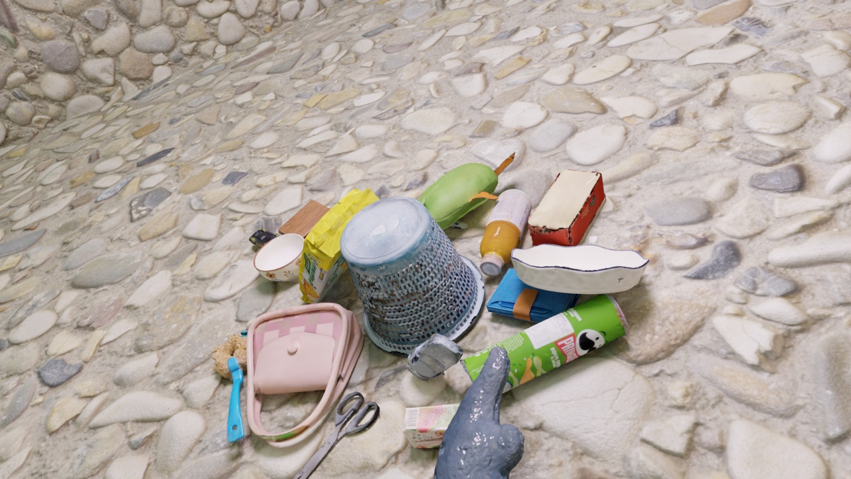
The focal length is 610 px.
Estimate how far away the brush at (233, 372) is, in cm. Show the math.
Edge pixels: (230, 335), (230, 443)
True size across the view ~ 18.4 cm
Size in the image = 443 - 335 = 108 px
Depth = focal length * true size / size in the image = 610 * 18.4 / 108 = 103.9 cm
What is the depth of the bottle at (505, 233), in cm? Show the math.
Edge pixels: (519, 190), (487, 275)
True size across the view ~ 16.5 cm
Size in the image = sqrt((519 - 487)**2 + (275 - 190)**2) = 91 px
Depth = focal length * true size / size in the image = 610 * 16.5 / 91 = 110.6 cm
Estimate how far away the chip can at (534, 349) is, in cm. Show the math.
Edge pixels: (473, 381), (622, 310)
True size across the view ~ 23.8 cm
Size in the image = sqrt((622 - 473)**2 + (381 - 310)**2) = 165 px
Depth = focal length * true size / size in the image = 610 * 23.8 / 165 = 88.0 cm
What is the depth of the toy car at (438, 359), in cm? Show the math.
Edge pixels: (412, 373), (454, 341)
True size across the view ~ 7.9 cm
Size in the image = sqrt((454 - 412)**2 + (373 - 341)**2) = 53 px
Depth = focal length * true size / size in the image = 610 * 7.9 / 53 = 90.9 cm
